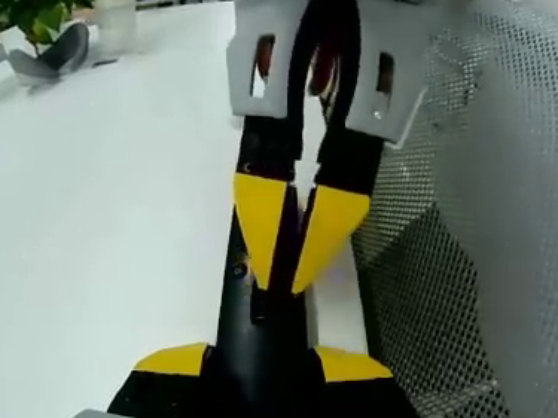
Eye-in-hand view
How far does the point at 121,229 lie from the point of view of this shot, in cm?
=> 18.1 centimeters
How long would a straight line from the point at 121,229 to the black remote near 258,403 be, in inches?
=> 5.4 inches
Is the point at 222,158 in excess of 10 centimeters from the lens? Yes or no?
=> Yes
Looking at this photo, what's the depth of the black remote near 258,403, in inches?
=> 3.7 inches
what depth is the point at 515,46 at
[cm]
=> 12.8 centimeters
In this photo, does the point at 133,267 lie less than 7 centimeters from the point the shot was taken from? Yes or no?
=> No
